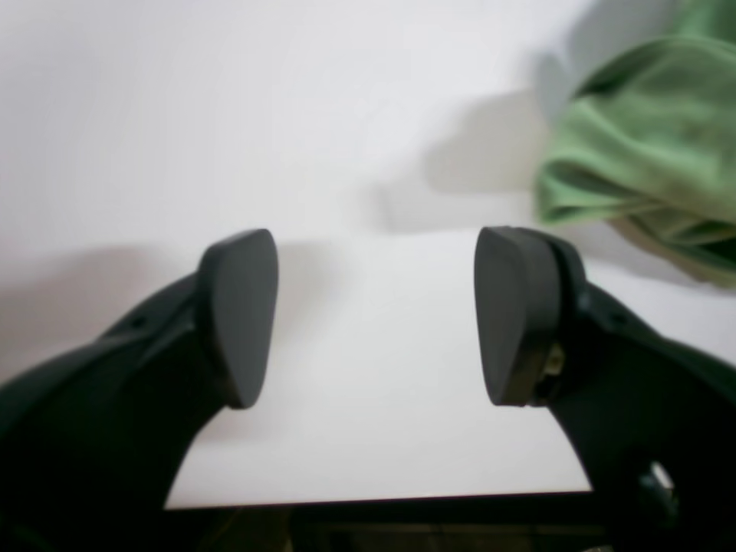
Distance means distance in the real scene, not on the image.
1. Can you measure point (475, 363) to point (77, 73)? Answer in a sentence.
Measured point to point, point (475, 363) and point (77, 73) are 22.1cm apart.
2. Determine whether point (561, 87) or point (321, 349) is closer to the camera. Answer in a sentence.
From the camera's viewpoint, the closer of point (561, 87) and point (321, 349) is point (561, 87).
3. which one is more distant point (16, 135) or point (461, 464)
Answer in a sentence.
Given point (16, 135) and point (461, 464), the farther one from the lens is point (16, 135).
4. For this image, determine the depth of point (403, 382). Answer in a sentence.
The camera's distance to point (403, 382) comes out to 18.4cm.
5. Distance between point (561, 87) and point (461, 464) please
Answer in a sentence.
Point (561, 87) and point (461, 464) are 15.8cm apart.
6. Please compute the straight-line distance between point (321, 349) and point (403, 382). Answer in a sentence.
The direct distance between point (321, 349) and point (403, 382) works out to 4.0cm.
7. Could you estimate how far point (77, 73) is from the camera? Answer in a sentence.
The depth of point (77, 73) is 19.6cm.
